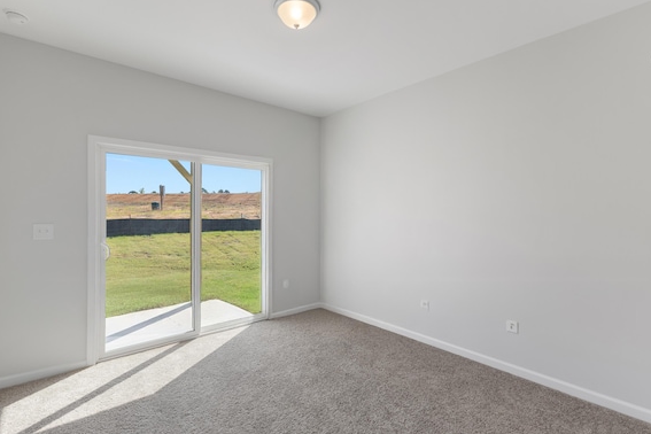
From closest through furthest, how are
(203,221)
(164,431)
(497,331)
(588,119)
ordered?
(164,431) < (588,119) < (497,331) < (203,221)

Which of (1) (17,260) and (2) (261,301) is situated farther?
(2) (261,301)

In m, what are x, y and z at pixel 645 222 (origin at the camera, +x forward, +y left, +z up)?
(2.20, -2.13, -0.03)

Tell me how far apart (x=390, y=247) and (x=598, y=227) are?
6.19 feet

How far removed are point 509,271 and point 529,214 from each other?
1.72 ft

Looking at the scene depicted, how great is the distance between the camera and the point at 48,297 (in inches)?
102

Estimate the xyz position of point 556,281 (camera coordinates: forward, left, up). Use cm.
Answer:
(258, -182, -51)

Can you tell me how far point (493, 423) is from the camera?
7.04 ft

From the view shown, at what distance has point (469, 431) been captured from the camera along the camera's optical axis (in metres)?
2.06

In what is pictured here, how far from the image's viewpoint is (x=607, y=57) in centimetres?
233

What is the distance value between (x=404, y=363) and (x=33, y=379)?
3151 mm

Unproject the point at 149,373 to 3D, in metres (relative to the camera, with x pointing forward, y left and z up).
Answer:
(2.68, 1.51, -1.34)

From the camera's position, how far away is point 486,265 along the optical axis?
9.79 feet

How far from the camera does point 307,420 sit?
2122mm

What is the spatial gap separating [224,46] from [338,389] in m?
2.96

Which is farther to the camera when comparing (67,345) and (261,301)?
(261,301)

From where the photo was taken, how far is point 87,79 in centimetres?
277

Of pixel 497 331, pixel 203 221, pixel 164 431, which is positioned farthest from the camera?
pixel 203 221

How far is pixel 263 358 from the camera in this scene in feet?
9.90

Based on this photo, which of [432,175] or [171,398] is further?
[432,175]

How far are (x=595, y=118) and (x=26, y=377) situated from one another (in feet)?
15.9

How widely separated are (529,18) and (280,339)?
3.59m

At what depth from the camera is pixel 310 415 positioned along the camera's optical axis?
7.16ft
